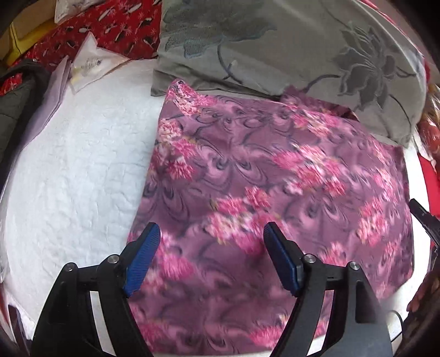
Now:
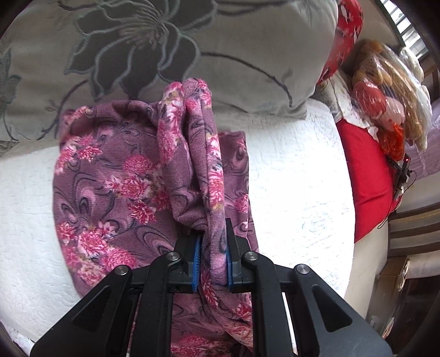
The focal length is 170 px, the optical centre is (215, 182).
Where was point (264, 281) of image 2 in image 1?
on the gripper
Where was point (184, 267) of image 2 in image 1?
on the gripper
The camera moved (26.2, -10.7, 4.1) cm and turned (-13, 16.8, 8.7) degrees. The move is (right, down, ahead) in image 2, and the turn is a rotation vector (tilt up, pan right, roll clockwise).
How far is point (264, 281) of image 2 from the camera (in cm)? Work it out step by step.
Match in image 1: it moves with the camera, so can't triangulate
Estimated depth ≈ 5.8 cm
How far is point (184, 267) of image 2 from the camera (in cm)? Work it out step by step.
Match in image 1: it moves with the camera, so can't triangulate
Estimated depth ≈ 7.0 cm
